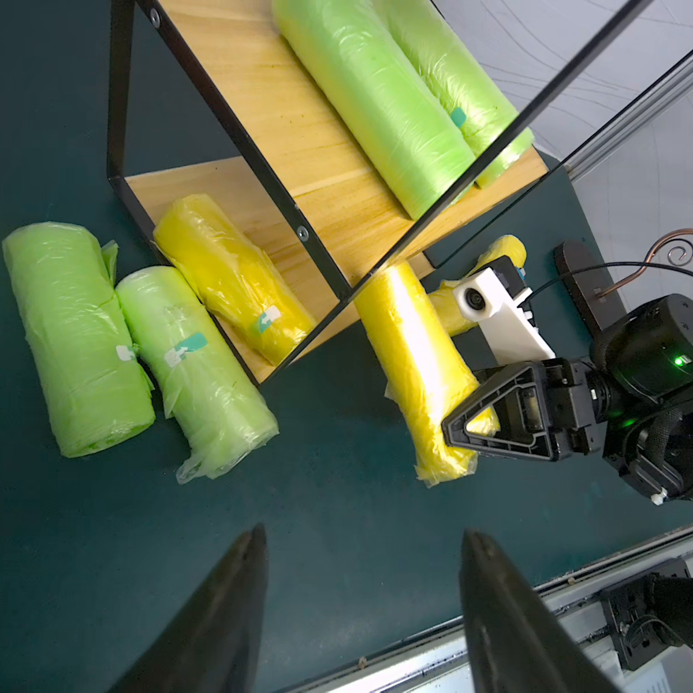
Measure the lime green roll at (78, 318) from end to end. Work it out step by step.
Physical span: about 13.4 cm
Opposite edges: (52, 222), (113, 445)
Apparent span = sqrt((113 - 52)^2 + (445 - 222)^2) = 231 px
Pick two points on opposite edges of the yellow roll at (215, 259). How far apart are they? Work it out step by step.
Physical span: about 12.6 cm
Opposite edges: (169, 211), (296, 344)
Apparent span = sqrt((296 - 169)^2 + (344 - 211)^2) = 184 px
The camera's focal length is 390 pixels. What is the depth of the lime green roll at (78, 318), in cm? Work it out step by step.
Distance = focal length * physical span / apparent span = 390 * 13.4 / 231 = 22.6 cm
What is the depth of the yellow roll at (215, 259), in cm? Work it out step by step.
Distance = focal length * physical span / apparent span = 390 * 12.6 / 184 = 26.7 cm
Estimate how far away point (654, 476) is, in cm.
30.1
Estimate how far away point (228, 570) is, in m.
0.078
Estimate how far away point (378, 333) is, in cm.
25.9
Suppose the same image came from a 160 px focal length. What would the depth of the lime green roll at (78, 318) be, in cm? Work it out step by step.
Distance = focal length * physical span / apparent span = 160 * 13.4 / 231 = 9.3 cm
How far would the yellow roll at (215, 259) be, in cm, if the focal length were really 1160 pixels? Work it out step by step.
Distance = focal length * physical span / apparent span = 1160 * 12.6 / 184 = 79.4 cm
